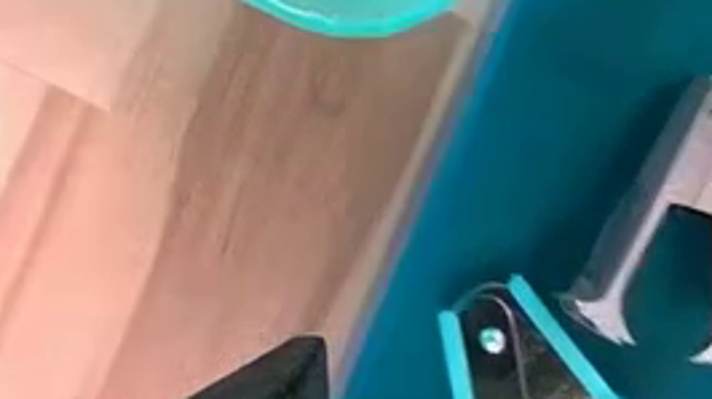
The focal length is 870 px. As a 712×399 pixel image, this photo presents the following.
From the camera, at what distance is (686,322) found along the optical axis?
0.183 m

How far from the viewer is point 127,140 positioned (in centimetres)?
17.9

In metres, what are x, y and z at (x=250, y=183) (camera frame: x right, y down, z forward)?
(-0.021, -0.003, 0.181)

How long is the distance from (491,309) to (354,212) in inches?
1.36

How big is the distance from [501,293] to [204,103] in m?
0.070

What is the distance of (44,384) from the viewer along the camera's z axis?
189 mm

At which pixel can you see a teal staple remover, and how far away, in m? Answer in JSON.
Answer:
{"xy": [496, 386], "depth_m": 0.170}

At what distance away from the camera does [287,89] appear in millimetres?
177

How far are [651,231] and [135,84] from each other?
0.104 metres

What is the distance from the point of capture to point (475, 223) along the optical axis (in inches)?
7.15

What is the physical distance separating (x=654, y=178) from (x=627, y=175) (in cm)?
1.8

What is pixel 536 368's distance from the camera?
0.168 metres

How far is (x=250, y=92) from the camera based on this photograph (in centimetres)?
17.7

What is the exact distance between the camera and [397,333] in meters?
0.186

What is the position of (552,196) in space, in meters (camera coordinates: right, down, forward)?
(0.042, -0.001, 0.180)
